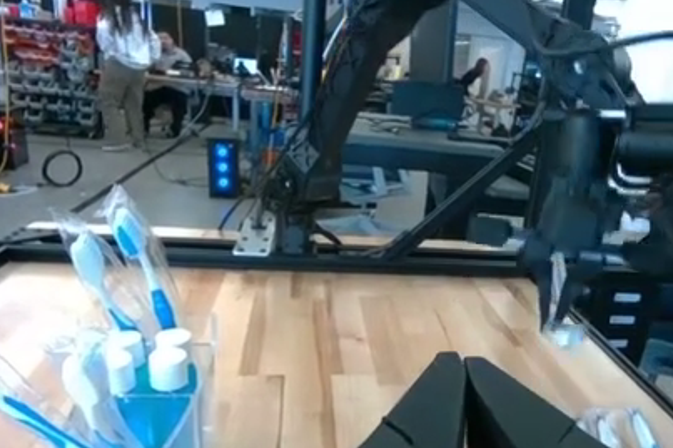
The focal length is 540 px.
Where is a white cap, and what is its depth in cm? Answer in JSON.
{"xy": [166, 358], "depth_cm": 35.7}
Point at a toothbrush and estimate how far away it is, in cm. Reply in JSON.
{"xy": [129, 234], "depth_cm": 35.4}
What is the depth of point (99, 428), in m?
0.257
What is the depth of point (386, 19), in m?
0.596
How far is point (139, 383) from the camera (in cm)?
35.2
